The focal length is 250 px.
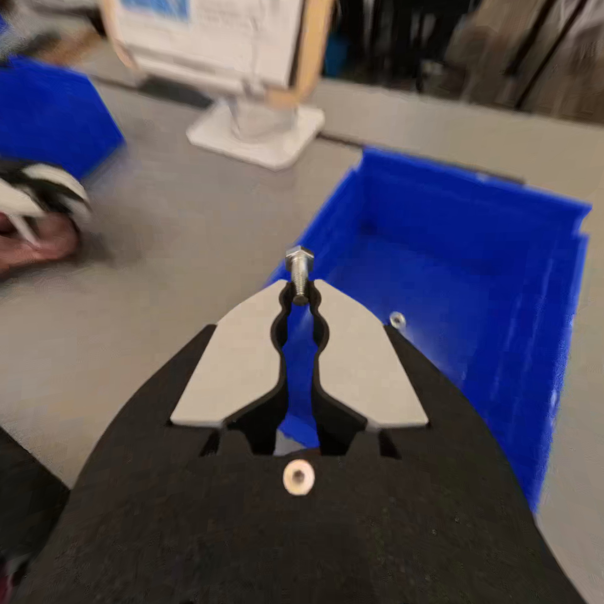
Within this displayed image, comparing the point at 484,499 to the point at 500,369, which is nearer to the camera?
the point at 484,499

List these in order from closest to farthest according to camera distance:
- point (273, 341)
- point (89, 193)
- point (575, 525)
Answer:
point (273, 341)
point (575, 525)
point (89, 193)

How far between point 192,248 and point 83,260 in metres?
0.166

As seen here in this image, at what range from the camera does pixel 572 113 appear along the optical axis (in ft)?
4.757

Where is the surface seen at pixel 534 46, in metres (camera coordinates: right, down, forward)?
(1.627, -1.791, 1.778)

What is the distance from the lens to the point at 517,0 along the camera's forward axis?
207.8 centimetres

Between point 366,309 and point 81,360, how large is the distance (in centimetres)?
36.9

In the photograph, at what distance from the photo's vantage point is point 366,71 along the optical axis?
5.937 ft

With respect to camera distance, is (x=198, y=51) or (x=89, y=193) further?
(x=89, y=193)

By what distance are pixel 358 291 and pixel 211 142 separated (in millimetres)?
400

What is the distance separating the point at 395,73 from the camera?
5.747ft

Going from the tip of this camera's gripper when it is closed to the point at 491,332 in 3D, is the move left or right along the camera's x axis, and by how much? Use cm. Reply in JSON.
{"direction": "right", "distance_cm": 19.7}

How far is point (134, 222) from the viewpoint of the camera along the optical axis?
404 mm

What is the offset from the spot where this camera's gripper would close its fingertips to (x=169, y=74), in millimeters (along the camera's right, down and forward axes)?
(-173, -288, 188)

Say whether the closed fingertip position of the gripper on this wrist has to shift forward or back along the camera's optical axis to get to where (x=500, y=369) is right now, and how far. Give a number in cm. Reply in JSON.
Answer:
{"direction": "forward", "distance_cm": 7.7}

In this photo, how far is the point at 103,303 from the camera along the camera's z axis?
0.343 meters

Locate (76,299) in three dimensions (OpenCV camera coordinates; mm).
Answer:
(-311, -3, 349)

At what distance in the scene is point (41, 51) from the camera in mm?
655

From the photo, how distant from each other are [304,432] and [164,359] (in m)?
0.194

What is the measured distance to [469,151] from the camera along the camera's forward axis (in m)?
0.409

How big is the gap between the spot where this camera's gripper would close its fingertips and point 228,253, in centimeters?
25.0

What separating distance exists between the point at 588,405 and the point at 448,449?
0.317 meters

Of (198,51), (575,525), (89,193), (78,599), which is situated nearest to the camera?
(78,599)

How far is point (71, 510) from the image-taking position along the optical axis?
0.157ft

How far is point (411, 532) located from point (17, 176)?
1.516ft

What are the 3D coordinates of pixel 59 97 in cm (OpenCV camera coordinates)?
(-46.8, -39.4, 48.9)

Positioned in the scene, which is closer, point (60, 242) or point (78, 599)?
point (78, 599)
